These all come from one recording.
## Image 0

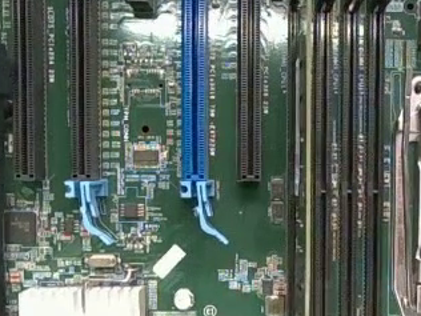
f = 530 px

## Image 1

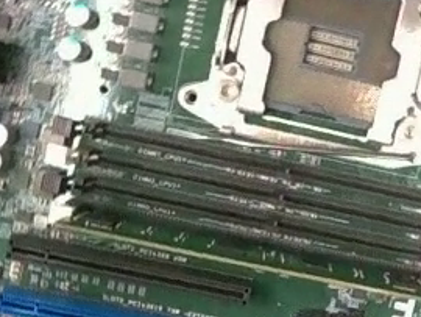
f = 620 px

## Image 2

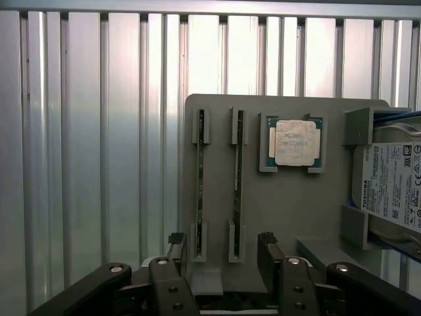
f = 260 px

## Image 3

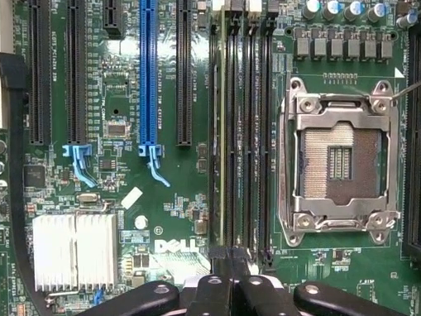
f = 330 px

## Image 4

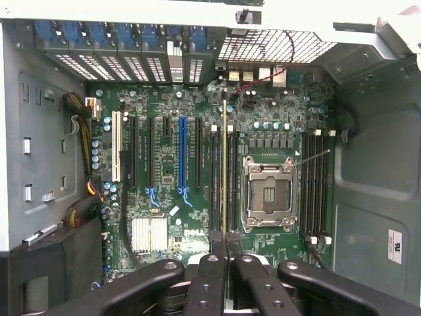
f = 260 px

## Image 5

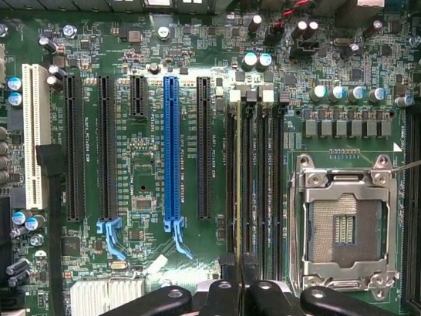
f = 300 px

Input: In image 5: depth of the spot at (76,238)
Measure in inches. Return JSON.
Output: {"value_in": 7.7}
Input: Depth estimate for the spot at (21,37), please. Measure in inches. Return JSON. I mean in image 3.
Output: {"value_in": 7.3}
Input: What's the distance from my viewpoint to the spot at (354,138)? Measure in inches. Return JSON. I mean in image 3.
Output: {"value_in": 7.8}
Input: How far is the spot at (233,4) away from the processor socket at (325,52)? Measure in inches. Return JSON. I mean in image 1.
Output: {"value_in": 1.5}
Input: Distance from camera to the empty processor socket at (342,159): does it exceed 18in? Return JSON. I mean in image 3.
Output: {"value": false}
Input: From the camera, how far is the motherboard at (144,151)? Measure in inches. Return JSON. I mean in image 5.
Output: {"value_in": 7.8}
